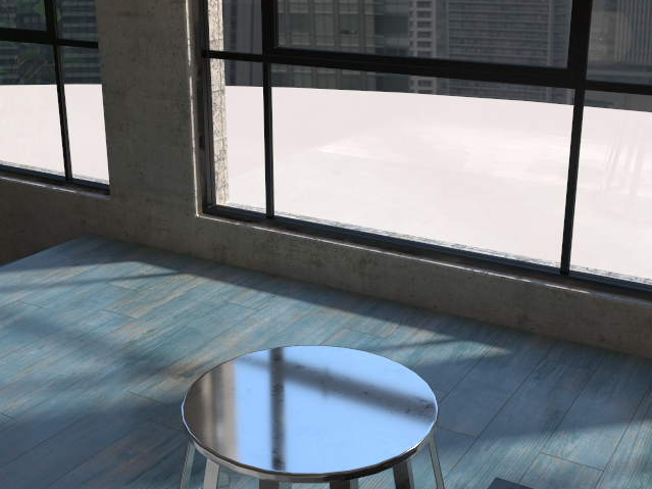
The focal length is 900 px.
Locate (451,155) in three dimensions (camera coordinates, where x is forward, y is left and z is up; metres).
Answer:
(3.03, -0.42, 0.30)

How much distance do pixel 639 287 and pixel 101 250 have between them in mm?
2108

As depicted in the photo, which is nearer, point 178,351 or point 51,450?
point 51,450

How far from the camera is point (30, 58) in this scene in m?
3.94

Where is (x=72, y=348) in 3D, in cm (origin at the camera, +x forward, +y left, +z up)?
(287, 80, -33)

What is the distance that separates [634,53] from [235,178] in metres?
1.57

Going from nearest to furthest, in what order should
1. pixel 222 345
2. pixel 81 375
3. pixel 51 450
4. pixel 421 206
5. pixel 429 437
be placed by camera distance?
pixel 429 437, pixel 51 450, pixel 81 375, pixel 222 345, pixel 421 206

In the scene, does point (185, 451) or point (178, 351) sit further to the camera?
point (178, 351)

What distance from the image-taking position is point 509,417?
8.14 ft

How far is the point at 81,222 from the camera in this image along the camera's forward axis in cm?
397

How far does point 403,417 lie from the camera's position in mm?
1545

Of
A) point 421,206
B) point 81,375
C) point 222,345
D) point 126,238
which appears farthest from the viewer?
point 126,238

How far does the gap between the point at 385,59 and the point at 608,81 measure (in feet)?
2.44

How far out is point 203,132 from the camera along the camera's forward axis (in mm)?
3522

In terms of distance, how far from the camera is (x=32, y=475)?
7.27 feet

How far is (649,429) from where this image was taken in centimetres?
242

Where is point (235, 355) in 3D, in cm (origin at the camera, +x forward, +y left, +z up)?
(283, 28, -35)

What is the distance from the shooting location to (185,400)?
1.60 meters

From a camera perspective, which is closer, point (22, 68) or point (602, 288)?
point (602, 288)

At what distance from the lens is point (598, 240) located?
2.86 metres

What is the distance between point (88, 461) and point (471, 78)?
5.40 feet

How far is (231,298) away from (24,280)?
0.82m

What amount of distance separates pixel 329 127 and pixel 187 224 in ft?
2.54
